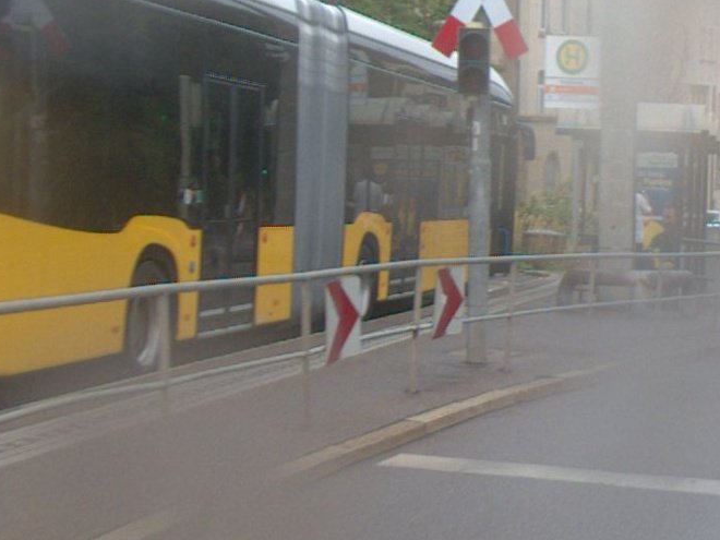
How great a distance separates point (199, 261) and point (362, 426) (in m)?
3.40

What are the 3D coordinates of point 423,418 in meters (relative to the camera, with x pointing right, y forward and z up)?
(0.42, 11.70, -0.93)

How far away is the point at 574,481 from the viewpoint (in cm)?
1001

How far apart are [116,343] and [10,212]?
207 cm

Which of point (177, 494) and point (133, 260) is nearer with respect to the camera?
point (177, 494)

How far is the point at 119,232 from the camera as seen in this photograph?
41.6ft

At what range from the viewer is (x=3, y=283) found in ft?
36.6

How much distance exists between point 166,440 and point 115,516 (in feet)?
7.28

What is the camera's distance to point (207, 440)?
1052 centimetres

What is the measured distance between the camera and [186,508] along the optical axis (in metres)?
8.25

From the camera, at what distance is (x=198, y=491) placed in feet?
28.4

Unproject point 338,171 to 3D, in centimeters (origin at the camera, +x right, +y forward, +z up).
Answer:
(-21, 1789, 95)

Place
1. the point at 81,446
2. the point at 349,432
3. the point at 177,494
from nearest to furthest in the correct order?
the point at 177,494 → the point at 81,446 → the point at 349,432

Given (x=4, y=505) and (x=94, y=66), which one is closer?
(x=4, y=505)

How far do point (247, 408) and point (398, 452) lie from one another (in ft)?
4.14

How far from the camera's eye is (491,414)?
12.7 meters

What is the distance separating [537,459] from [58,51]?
6.82 m

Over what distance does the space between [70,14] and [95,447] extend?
6.89m

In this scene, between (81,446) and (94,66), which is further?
(94,66)

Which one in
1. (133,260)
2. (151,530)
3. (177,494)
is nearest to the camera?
(151,530)

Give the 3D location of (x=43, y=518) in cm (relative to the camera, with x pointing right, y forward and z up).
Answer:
(-134, 775, -101)

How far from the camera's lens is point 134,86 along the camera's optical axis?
16.0 metres

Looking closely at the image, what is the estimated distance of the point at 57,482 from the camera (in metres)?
8.79
